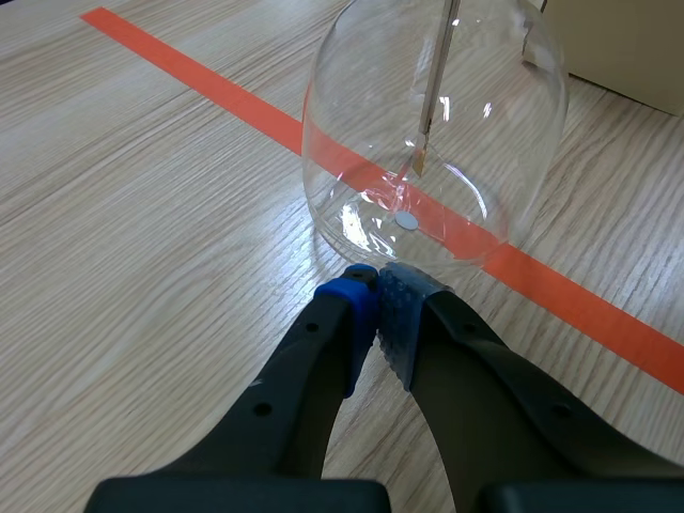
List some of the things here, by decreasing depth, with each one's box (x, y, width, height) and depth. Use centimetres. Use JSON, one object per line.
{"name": "cardboard box", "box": [543, 0, 141, 115], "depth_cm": 22.9}
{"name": "red tape strip", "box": [82, 7, 602, 386], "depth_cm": 16.2}

